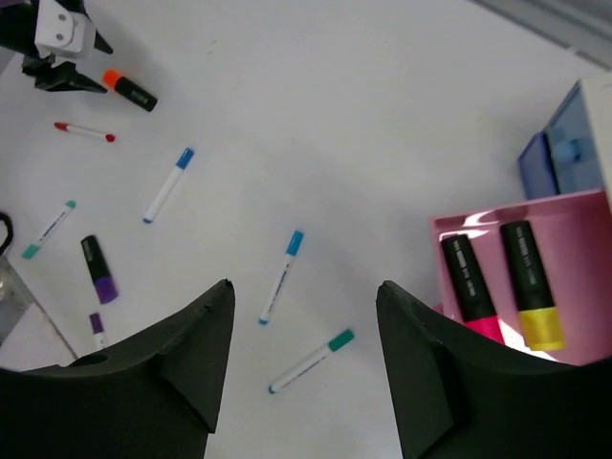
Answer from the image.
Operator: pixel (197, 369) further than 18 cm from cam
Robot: nope
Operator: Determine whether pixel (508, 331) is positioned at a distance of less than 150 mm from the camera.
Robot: nope
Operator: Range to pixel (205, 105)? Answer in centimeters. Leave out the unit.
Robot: 53.1
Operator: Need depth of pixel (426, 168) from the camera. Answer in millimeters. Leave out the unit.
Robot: 429
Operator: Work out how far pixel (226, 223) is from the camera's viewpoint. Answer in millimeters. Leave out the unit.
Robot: 496
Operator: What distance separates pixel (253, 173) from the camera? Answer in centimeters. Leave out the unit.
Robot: 49.4
